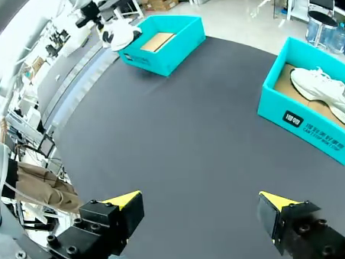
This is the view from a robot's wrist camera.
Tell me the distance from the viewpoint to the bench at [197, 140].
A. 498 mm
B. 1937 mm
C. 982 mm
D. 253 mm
A. 498 mm
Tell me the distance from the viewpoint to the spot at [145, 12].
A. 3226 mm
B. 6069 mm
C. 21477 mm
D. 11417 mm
A. 3226 mm
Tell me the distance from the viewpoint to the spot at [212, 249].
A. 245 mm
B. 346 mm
B. 346 mm
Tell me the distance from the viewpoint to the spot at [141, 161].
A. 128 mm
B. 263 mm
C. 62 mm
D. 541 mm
D. 541 mm
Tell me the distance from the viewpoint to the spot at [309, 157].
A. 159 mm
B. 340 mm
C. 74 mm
B. 340 mm
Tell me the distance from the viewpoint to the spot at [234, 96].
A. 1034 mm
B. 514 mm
B. 514 mm
